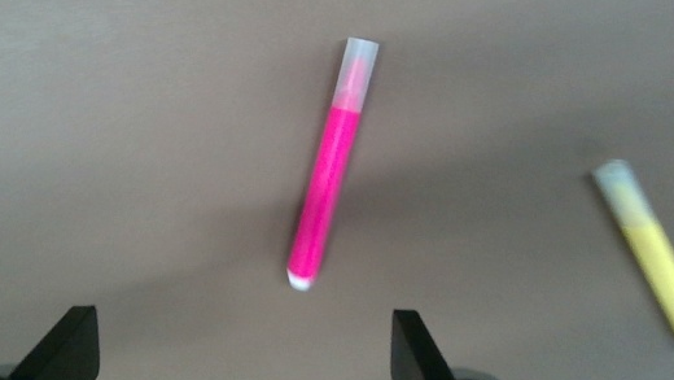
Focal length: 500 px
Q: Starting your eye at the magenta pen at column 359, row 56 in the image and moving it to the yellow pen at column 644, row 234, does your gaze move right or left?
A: right
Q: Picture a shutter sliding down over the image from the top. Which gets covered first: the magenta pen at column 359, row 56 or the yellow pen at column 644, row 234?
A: the magenta pen
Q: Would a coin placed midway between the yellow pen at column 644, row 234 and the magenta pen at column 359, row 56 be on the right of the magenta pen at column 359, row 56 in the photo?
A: yes
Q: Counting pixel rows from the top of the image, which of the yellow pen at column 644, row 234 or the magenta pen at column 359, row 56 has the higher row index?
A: the yellow pen
